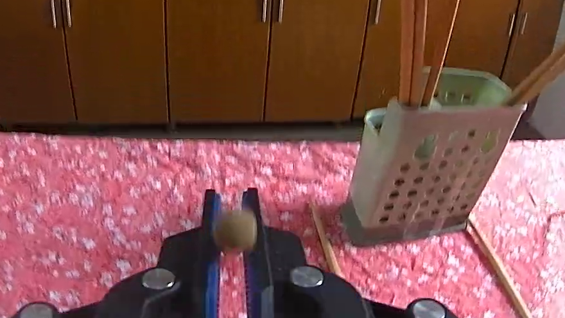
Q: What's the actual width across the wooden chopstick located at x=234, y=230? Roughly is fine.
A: 1 centimetre
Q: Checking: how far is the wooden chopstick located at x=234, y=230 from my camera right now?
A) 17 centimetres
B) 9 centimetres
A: B
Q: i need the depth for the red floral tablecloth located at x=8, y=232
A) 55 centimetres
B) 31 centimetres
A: B
